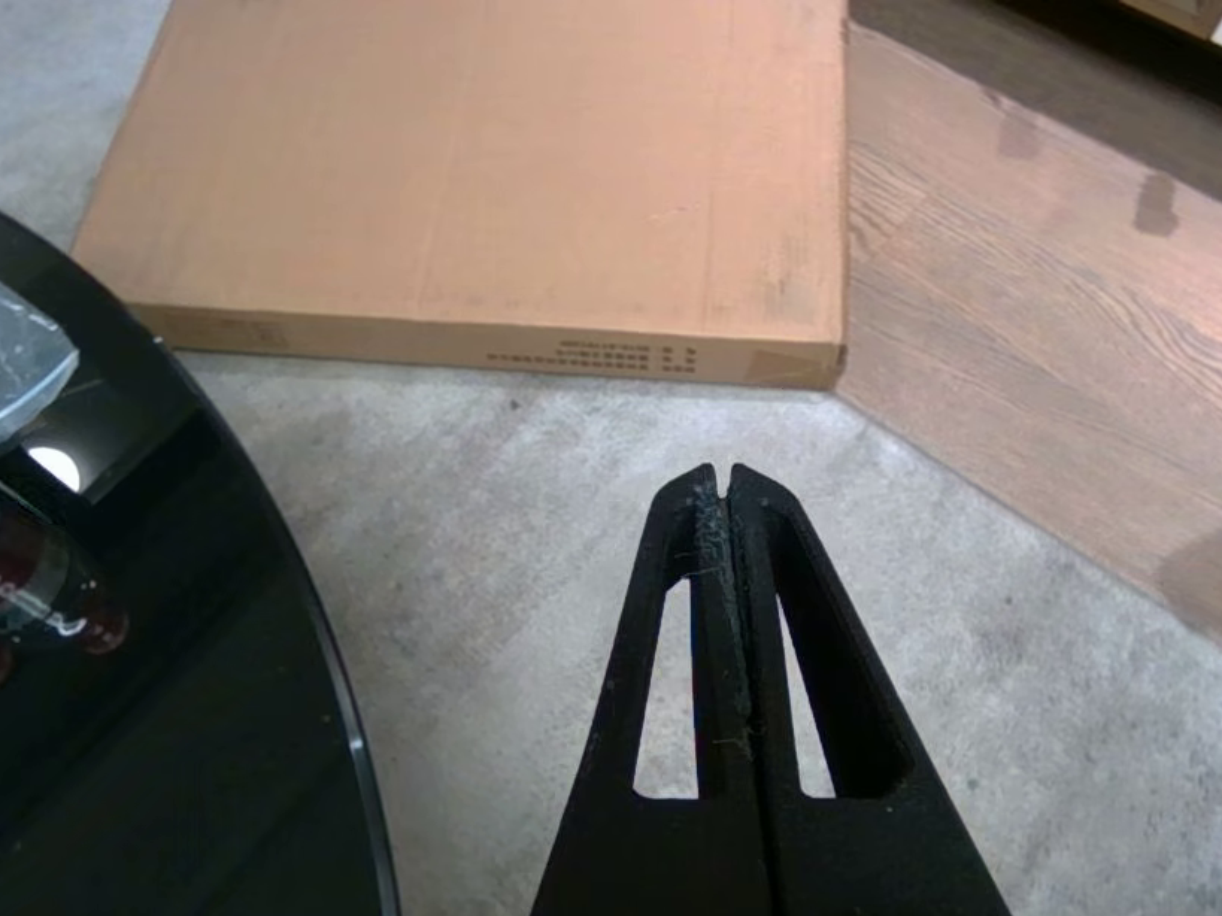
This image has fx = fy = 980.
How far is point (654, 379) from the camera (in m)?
0.898
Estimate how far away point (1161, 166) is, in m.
1.000
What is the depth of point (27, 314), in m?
0.389
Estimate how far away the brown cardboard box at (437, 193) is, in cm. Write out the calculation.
Real span ≈ 69.6 cm
Opposite edges: (94, 193), (845, 193)
Apparent span = 845 - 94 = 751 px
Distance from the camera = focal length · real span / apparent span = 980 · 69.6 / 751 = 90.8 cm
